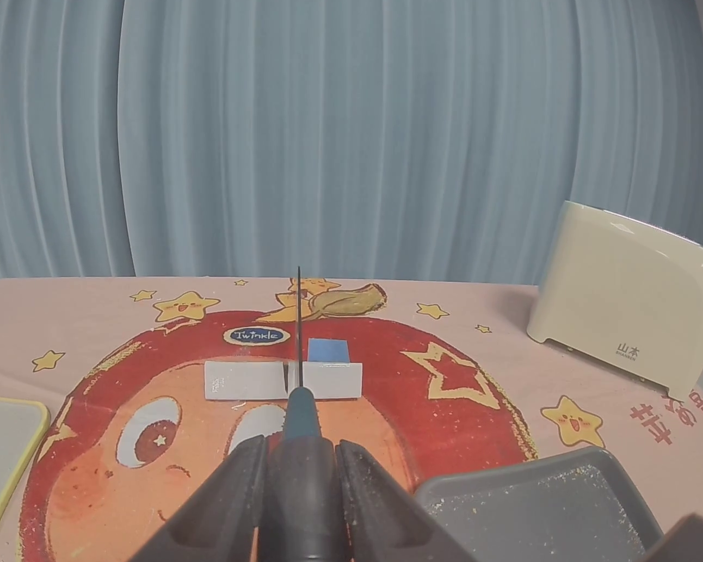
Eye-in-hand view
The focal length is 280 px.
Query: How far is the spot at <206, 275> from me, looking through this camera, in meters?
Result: 0.882 meters.
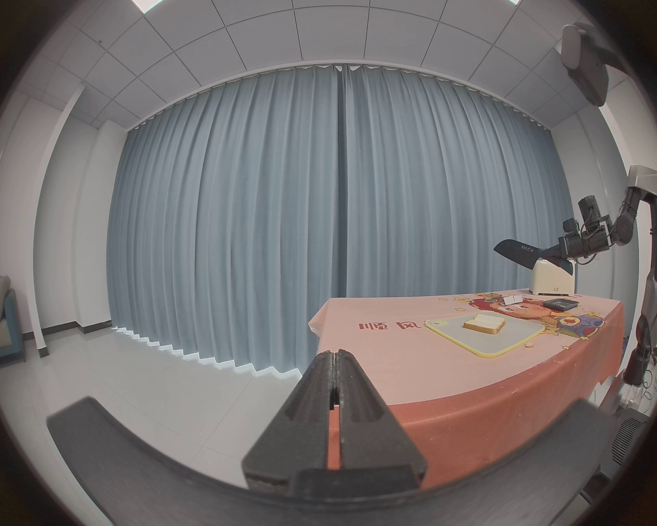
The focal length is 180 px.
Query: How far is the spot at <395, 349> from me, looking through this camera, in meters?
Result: 0.281 meters.
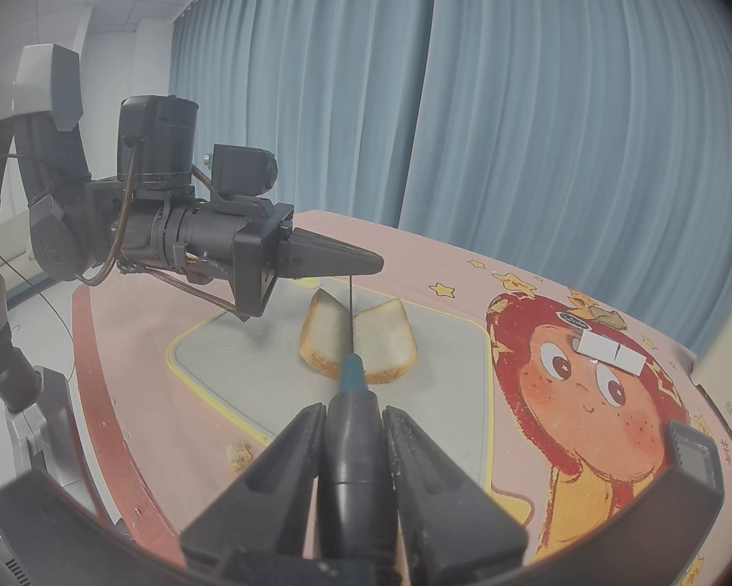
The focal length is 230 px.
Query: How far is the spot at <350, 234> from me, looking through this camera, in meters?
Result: 0.450 meters.
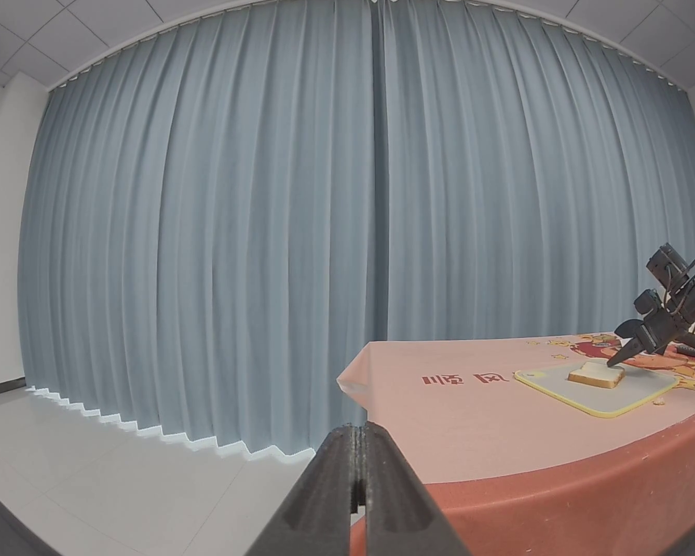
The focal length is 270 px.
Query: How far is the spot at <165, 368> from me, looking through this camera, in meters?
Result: 1.246 meters.
